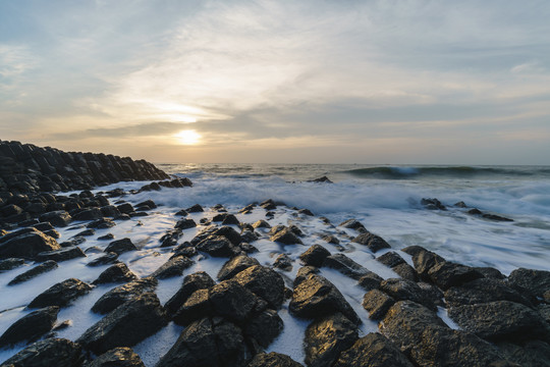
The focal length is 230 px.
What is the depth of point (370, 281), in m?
2.80
